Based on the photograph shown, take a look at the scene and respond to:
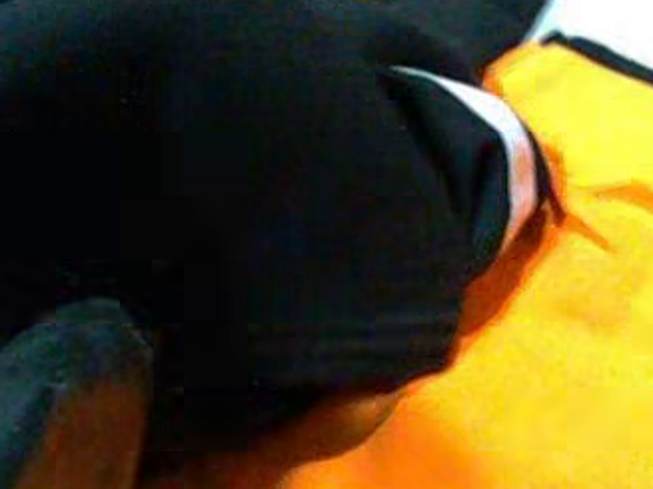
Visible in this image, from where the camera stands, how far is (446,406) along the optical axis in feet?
0.513

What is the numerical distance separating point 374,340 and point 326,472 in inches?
1.05

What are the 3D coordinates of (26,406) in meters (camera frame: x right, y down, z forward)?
(-0.026, 0.014, 0.071)

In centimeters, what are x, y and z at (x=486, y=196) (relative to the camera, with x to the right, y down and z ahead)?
(3.2, -1.0, 16.0)

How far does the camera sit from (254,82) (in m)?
0.125

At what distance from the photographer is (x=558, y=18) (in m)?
0.261

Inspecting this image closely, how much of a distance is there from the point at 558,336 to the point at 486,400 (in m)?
0.021

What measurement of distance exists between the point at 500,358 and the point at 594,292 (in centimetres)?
2.4

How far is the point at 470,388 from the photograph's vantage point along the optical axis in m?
0.158

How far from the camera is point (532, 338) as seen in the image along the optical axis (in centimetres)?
16.3

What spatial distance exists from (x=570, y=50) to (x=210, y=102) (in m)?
0.155

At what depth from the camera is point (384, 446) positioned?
0.497ft

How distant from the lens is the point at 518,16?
261 millimetres

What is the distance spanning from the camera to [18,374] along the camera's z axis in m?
0.077

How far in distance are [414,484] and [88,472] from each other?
7.8 cm

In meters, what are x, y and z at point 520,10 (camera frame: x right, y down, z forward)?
(0.063, -0.076, 0.262)

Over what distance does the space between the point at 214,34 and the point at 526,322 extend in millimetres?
88

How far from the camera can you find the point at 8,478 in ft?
0.211
